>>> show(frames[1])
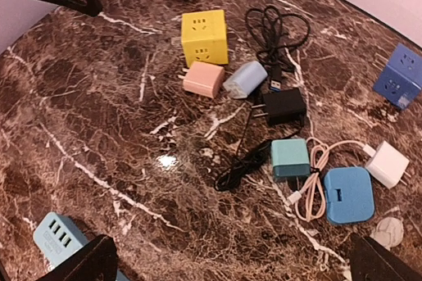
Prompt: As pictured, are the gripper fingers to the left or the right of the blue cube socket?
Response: left

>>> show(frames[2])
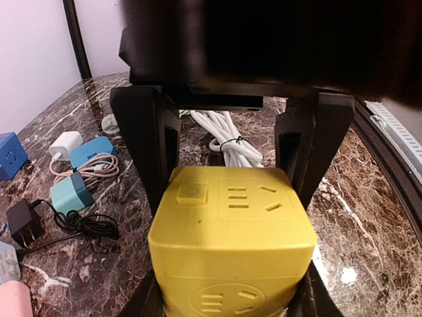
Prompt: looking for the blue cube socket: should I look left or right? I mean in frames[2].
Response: left

